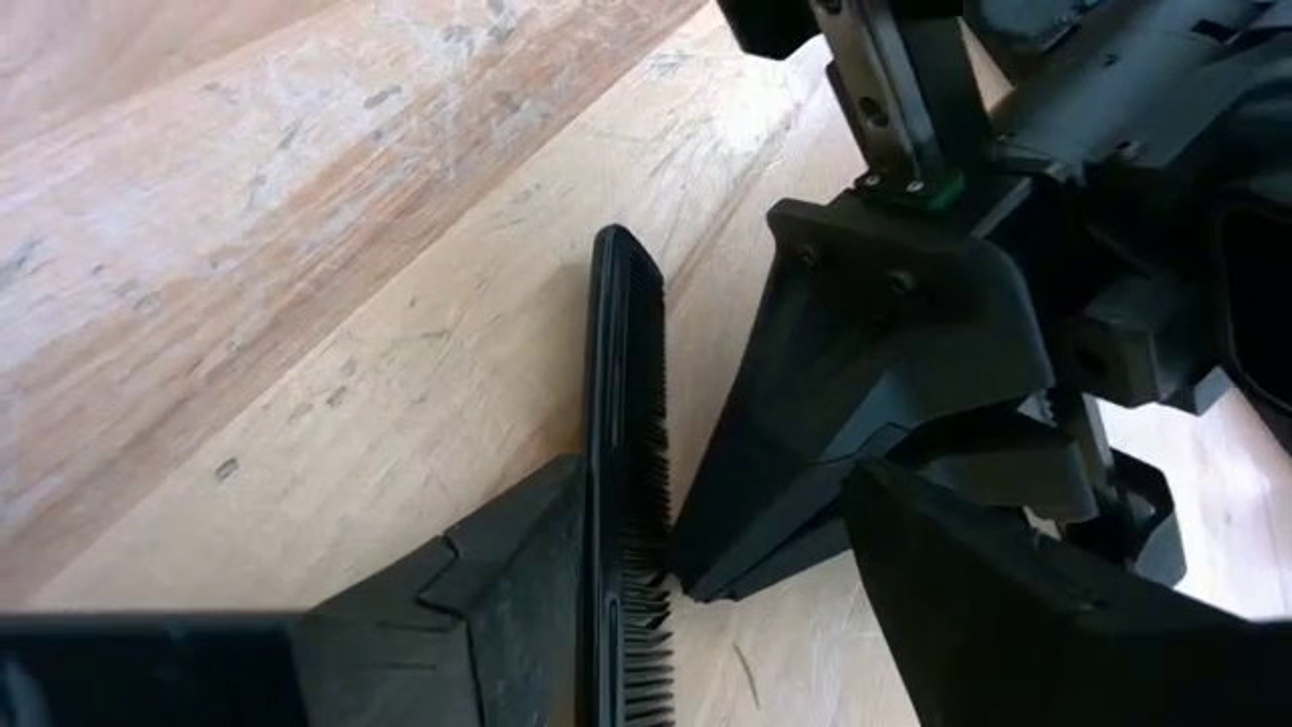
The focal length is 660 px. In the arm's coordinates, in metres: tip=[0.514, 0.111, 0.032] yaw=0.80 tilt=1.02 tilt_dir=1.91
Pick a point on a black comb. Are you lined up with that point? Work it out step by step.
Black comb: pixel (626, 669)
Going straight down, the gripper lands at: (641, 508)
Error right in the picture ≈ 0.000 m
Error up in the picture ≈ -0.028 m
Picture right, in the arm's axes = (cos(yaw), sin(yaw)) = (cos(0.80), sin(0.80)) = (0.697, 0.717)
Picture up, in the arm's axes = (-sin(yaw), cos(yaw)) = (-0.717, 0.697)
Move = error right · picture right + error up · picture up = 0.000 · (0.697, 0.717) + (-0.028) · (-0.717, 0.697) = (0.020, -0.020) m
New position = tip + move = (0.514, 0.111) + (0.020, -0.020) = (0.534, 0.091) m
Length of the move = √(0.020² + (-0.020)²) = 0.028 m
Lined up (within 0.02 m)? 0.028 ≥ 0.02, so no
